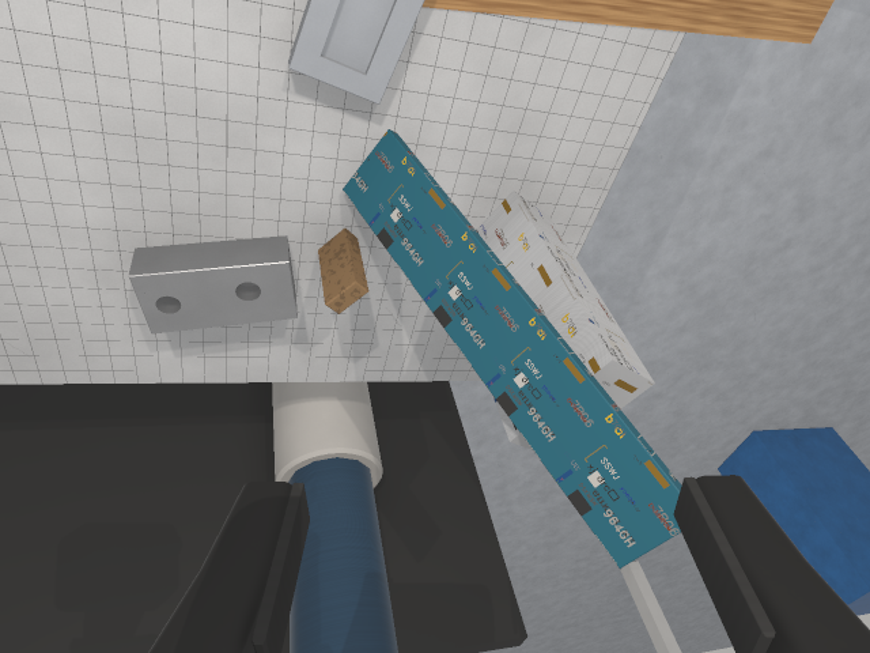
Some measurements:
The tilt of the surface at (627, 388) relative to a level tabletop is 0 deg.
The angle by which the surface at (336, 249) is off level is 90 deg.
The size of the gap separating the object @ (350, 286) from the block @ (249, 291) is 0.017 metres.
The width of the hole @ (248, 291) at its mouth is 0.014 metres.
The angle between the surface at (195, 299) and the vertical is 90 deg.
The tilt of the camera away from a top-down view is 46 deg.
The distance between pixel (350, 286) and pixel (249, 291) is 0.070 metres.
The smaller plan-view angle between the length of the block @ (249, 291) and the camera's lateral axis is 3 deg.
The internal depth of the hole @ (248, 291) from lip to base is 0.013 metres.
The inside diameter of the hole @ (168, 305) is 0.013 metres.
